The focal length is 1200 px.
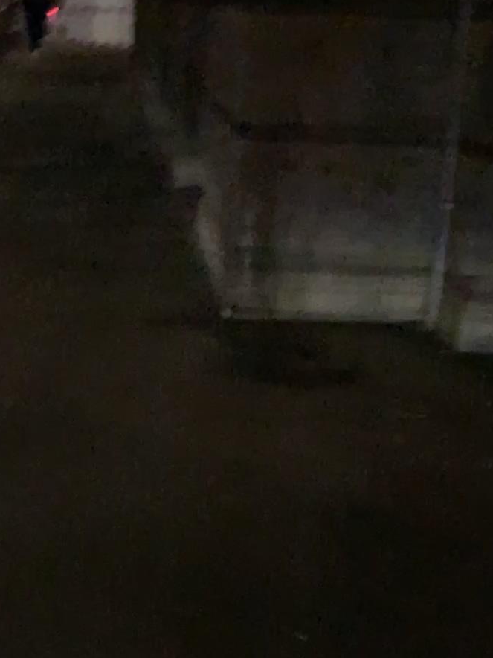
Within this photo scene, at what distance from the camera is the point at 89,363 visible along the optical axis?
4208 mm

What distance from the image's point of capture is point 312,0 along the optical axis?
476 cm

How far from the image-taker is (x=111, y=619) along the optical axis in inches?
101

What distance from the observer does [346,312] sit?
4.99 metres

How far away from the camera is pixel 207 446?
3.57 m

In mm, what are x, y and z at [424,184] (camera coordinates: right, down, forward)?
(720, -586, 4891)

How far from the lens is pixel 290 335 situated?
472 centimetres

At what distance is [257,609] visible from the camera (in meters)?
2.67

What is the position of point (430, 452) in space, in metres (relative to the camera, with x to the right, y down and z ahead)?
(0.54, 0.37, 3.63)

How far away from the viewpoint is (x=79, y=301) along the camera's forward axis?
4943mm

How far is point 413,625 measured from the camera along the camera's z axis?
2.64 m
